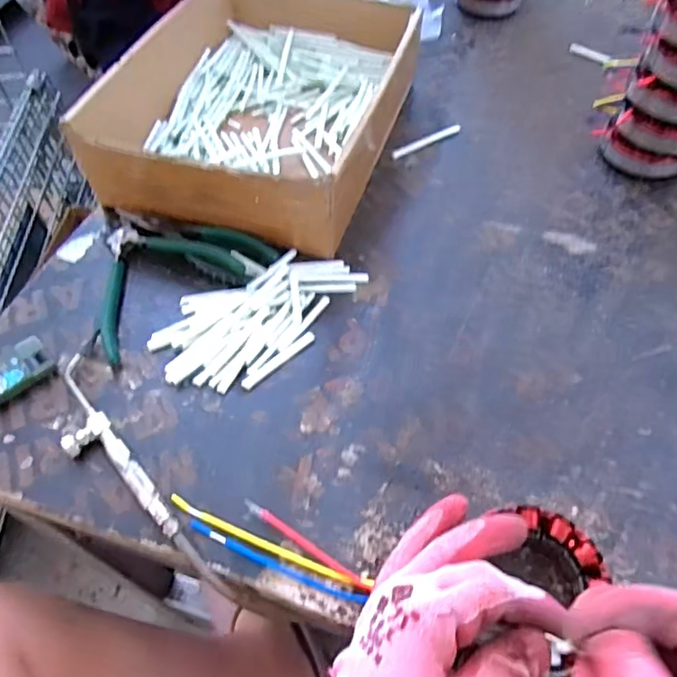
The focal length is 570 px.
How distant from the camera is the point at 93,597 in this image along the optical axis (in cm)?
88.5

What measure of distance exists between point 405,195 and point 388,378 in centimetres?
20.8

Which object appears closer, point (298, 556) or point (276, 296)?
point (298, 556)

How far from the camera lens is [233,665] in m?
0.557

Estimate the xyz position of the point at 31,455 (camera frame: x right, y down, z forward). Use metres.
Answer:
(-0.210, 0.080, 0.398)

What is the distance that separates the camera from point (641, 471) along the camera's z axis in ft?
1.271

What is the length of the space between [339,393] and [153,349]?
0.489 feet

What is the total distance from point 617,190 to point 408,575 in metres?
0.442

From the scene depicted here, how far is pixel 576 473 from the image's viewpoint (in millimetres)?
387

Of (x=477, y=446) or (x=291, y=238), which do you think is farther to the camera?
(x=291, y=238)

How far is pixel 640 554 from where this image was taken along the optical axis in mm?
356

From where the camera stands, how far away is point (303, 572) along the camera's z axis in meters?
0.354

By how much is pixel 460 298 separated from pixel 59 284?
0.339m

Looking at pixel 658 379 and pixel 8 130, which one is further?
pixel 8 130

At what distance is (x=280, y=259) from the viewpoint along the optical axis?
48.4 cm

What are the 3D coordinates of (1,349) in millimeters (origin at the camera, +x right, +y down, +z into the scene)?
(-255, 8, 437)

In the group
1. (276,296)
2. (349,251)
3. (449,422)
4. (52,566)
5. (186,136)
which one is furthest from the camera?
(52,566)

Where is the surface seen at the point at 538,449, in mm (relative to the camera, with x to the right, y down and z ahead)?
(140, 77, 398)

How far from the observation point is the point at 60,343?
0.445m

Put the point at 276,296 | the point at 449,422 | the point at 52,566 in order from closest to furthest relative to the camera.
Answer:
the point at 449,422 → the point at 276,296 → the point at 52,566

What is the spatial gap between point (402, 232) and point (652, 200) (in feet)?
0.832

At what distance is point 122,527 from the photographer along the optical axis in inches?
14.62

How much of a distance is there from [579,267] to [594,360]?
9.9 cm
